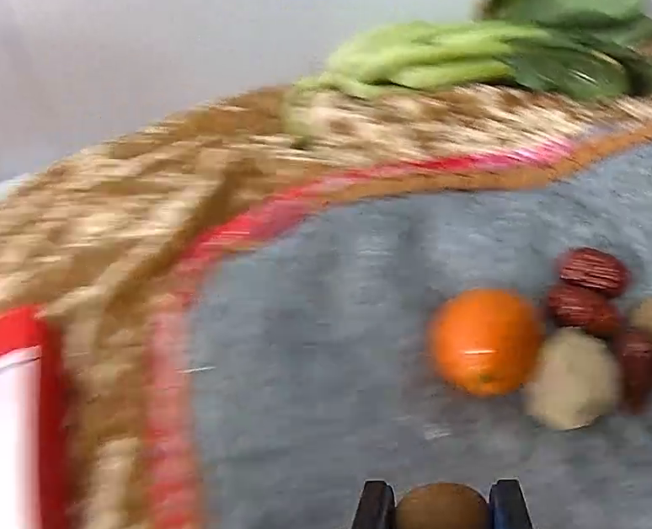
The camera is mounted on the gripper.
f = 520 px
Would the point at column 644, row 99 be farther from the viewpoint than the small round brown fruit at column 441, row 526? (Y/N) Y.
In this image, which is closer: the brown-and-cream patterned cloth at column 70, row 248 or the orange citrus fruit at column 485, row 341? The orange citrus fruit.
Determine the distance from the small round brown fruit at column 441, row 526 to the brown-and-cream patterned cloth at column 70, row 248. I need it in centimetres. 22.7 centimetres.
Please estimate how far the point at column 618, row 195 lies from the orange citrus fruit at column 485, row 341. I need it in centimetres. 10.8 centimetres.
